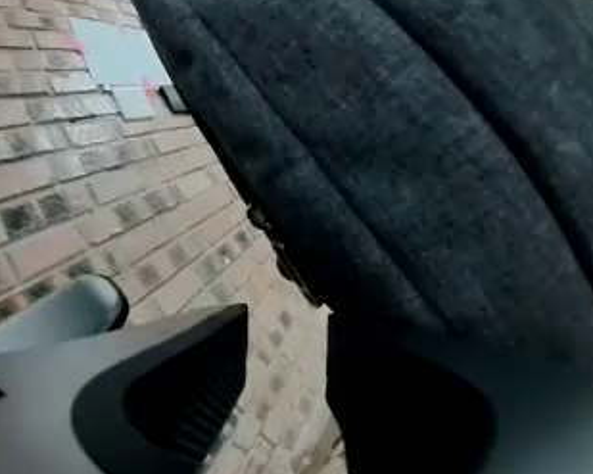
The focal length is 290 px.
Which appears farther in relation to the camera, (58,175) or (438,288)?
(58,175)

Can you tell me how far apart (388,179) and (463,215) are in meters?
0.021

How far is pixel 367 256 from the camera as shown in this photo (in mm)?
96

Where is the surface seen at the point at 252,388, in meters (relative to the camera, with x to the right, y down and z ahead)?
(-0.094, 0.336, 0.627)

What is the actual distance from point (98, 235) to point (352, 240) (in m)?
0.509

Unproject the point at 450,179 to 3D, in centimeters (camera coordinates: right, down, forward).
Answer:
(3.7, -1.3, 6.4)

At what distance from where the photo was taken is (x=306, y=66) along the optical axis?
66 mm

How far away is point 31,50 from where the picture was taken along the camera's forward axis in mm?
379

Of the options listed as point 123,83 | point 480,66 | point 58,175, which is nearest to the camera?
point 480,66

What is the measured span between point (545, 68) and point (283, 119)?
0.073m

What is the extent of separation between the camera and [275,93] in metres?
0.072

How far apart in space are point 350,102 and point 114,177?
58.4 centimetres

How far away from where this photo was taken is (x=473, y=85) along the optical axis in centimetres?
5.7

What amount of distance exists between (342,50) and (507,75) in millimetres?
42

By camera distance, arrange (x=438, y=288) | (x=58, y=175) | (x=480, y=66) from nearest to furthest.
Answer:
(x=480, y=66), (x=438, y=288), (x=58, y=175)

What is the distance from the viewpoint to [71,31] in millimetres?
465

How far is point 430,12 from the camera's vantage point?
0.053m

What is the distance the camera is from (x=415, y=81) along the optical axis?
0.059 metres

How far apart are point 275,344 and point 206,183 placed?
0.449 meters

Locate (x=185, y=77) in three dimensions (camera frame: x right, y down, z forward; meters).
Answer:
(-0.037, -0.051, 0.082)

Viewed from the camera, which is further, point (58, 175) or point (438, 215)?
point (58, 175)

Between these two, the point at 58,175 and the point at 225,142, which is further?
the point at 58,175

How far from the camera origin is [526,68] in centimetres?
5.3
